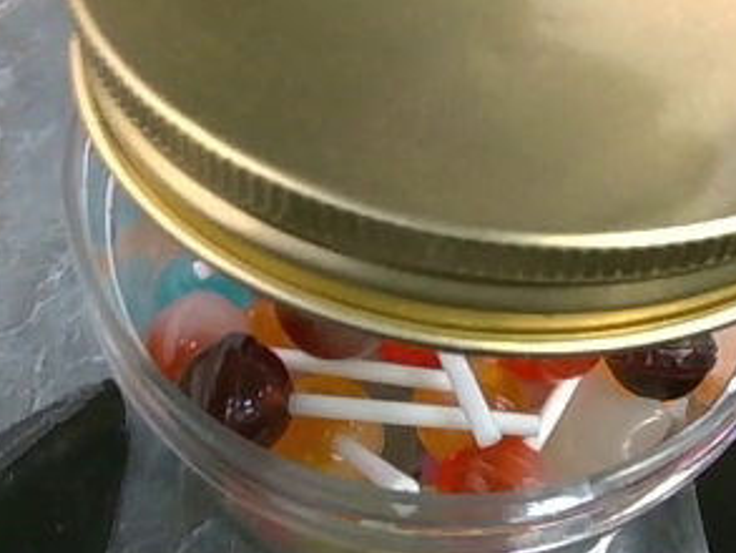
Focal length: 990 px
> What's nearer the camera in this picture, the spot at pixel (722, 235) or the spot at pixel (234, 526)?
spot at pixel (722, 235)
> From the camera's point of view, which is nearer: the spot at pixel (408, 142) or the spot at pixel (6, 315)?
spot at pixel (408, 142)
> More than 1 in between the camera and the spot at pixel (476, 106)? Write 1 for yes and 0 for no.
1
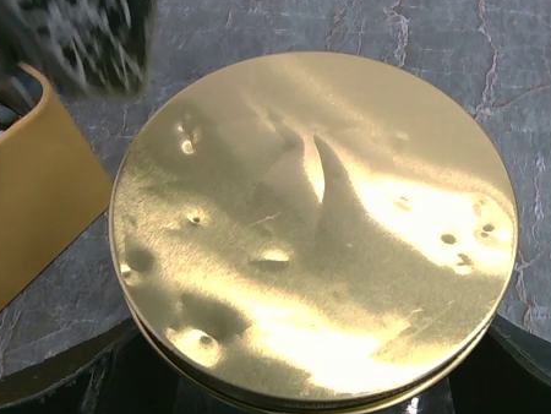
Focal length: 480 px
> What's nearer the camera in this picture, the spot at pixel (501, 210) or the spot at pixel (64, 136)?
spot at pixel (501, 210)
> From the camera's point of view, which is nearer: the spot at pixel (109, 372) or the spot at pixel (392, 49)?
spot at pixel (109, 372)
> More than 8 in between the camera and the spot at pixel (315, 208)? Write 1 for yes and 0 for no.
0
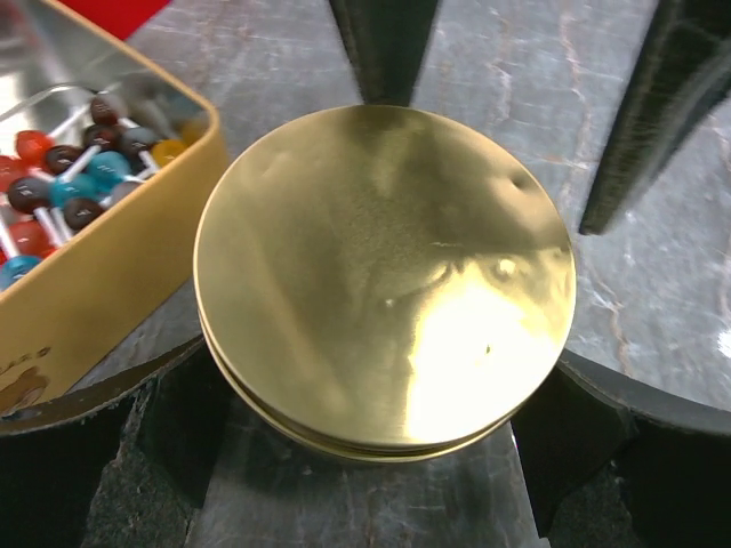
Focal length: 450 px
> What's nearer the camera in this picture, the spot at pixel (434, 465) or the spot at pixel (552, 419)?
spot at pixel (552, 419)
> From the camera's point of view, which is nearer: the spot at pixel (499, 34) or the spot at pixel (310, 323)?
spot at pixel (310, 323)
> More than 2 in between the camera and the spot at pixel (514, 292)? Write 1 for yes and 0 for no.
1
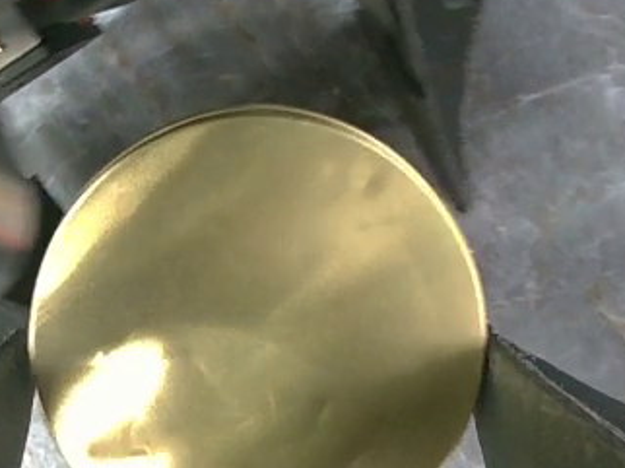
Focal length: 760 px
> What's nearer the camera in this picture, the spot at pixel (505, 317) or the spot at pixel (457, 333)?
spot at pixel (457, 333)
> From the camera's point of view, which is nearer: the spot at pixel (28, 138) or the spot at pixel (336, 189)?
spot at pixel (336, 189)
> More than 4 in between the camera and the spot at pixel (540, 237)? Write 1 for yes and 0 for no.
1
